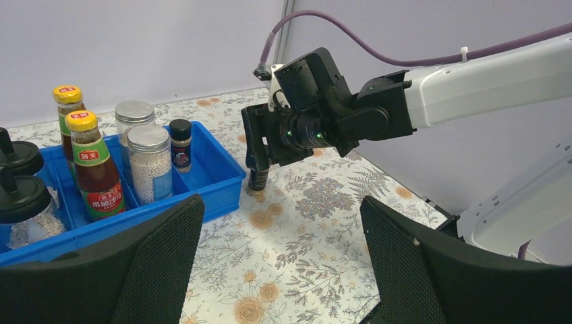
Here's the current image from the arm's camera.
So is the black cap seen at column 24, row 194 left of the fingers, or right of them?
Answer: Left, no doubt.
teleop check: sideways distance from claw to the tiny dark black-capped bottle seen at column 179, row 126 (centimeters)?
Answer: 19.7 cm to the left, roughly.
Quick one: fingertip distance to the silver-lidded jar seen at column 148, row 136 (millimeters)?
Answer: 341 mm, roughly.
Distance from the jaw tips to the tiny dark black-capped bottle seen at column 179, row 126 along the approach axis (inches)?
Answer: Close to 12.4 in.
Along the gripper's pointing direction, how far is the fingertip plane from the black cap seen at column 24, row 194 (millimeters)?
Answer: About 115 mm along the axis.
